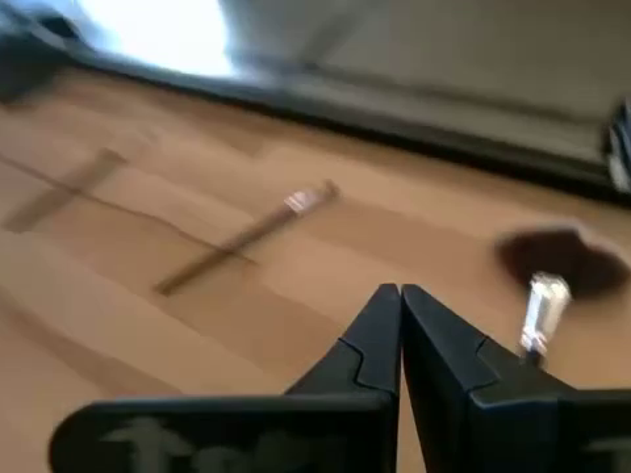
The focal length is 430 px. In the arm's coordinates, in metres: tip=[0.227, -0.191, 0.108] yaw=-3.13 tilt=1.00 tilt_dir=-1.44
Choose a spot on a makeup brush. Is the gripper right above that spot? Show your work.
Makeup brush: pixel (568, 268)
Going straight down, the gripper lands at: (434, 417)
Offset right in the picture ≈ 0.081 m
Offset up in the picture ≈ 0.075 m
Picture right, in the arm's axes = (cos(yaw), sin(yaw)) = (cos(-3.13), sin(-3.13)) = (-1.000, -0.012)
Picture up, in the arm's axes = (-sin(yaw), cos(yaw)) = (0.012, -1.000)
Move = offset right × picture right + offset up × picture up = 0.081 × (-1.000, -0.012) + 0.075 × (0.012, -1.000) = (-0.080, -0.076) m
Goal = tip + move = (0.227, -0.191) + (-0.080, -0.076) = (0.147, -0.267) m
Length of the move = √((-0.080)² + (-0.076)²) = 0.110 m
Lined up (within 0.02 m)? 0.110 ≥ 0.02, so no
